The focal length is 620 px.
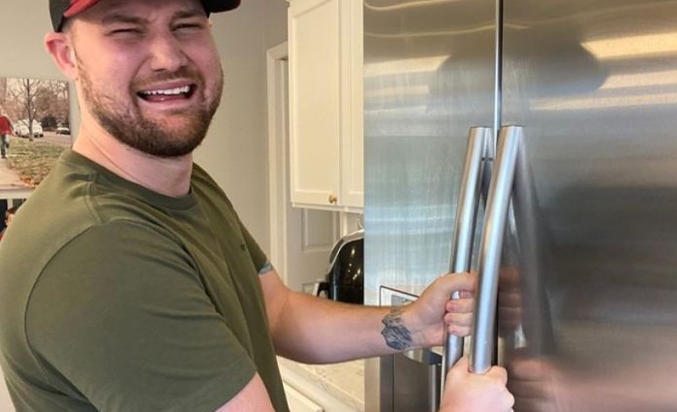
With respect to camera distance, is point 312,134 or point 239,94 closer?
point 312,134

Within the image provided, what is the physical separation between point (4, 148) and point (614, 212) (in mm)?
3323

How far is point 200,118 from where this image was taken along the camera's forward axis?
1.00 meters

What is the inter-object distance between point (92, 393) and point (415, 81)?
0.70 meters

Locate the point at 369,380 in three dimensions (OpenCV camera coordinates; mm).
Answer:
(67, 375, 1305)

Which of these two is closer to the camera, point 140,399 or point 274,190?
point 140,399

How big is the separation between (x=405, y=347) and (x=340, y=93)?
1274 millimetres

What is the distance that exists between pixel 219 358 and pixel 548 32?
56 cm

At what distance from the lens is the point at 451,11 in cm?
97

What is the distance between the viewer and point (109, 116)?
949mm

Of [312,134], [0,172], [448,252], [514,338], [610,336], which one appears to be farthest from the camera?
[0,172]

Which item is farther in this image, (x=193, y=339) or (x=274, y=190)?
(x=274, y=190)

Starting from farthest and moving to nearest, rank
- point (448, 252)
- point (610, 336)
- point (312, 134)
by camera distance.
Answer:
point (312, 134) > point (448, 252) > point (610, 336)

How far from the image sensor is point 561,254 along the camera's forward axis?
722mm

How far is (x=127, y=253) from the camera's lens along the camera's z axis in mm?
758

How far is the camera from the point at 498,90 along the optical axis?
2.74 ft

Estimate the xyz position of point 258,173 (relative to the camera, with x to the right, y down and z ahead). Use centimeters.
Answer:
(-49, -20, 386)

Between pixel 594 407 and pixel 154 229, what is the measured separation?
1.93 feet

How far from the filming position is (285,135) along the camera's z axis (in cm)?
366

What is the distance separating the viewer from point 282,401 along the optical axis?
1095mm

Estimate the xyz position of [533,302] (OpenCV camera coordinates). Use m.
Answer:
(0.25, 0.12, 0.76)

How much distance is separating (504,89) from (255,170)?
3115 millimetres

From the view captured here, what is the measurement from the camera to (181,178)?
1.02 m
